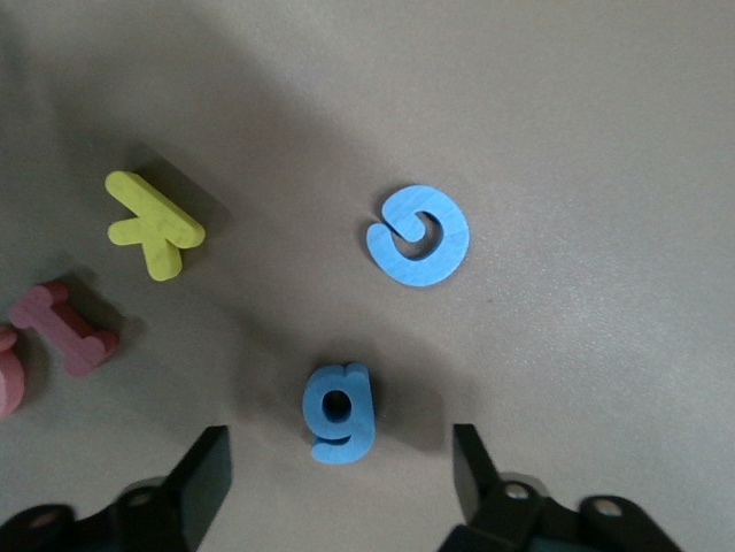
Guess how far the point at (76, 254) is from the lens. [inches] Looks like 6.0 inches.
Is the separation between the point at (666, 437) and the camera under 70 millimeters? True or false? false
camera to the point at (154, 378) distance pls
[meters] 0.158 meters or so.
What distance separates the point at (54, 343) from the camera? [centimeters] The depth is 14.7 centimeters.
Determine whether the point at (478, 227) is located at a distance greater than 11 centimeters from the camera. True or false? true
